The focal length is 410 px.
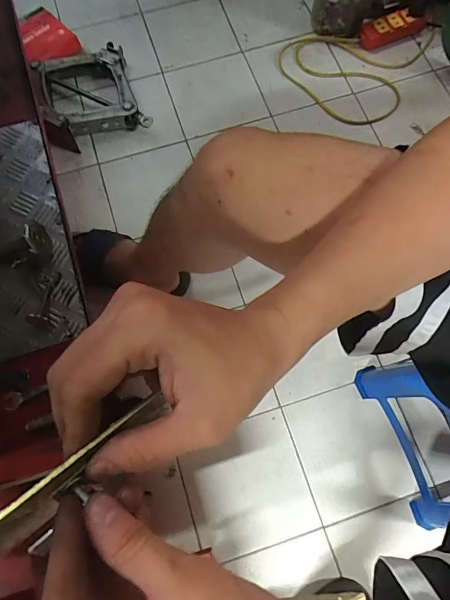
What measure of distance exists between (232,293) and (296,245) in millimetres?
468

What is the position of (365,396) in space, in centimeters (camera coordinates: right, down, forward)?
(24.6, 17.0, 71.5)

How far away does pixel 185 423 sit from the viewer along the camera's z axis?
0.602ft

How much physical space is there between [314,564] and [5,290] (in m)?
0.64

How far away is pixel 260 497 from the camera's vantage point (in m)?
0.69

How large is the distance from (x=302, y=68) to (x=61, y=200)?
64.6cm

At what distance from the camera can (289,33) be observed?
3.135 ft

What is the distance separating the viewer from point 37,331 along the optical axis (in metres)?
0.57

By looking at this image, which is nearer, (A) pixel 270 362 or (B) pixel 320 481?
(A) pixel 270 362

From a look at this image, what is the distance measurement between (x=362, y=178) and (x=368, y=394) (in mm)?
491

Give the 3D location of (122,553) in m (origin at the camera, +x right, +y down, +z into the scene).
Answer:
(-0.041, 0.101, 0.162)

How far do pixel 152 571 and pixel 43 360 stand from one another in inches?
18.20

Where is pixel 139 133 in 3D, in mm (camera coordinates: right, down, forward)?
(-182, -353, 864)

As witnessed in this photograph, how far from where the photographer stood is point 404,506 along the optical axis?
2.208ft

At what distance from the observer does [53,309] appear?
0.58 metres

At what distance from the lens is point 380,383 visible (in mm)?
653

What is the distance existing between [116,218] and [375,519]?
719 mm

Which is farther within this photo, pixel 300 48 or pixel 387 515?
pixel 300 48

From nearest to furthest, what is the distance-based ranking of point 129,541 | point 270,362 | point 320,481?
point 129,541
point 270,362
point 320,481

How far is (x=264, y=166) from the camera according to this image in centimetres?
30.0

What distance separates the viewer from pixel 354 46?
0.95m

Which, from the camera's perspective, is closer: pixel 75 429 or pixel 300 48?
pixel 75 429

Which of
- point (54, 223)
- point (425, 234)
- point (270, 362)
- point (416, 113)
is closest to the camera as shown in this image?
point (270, 362)
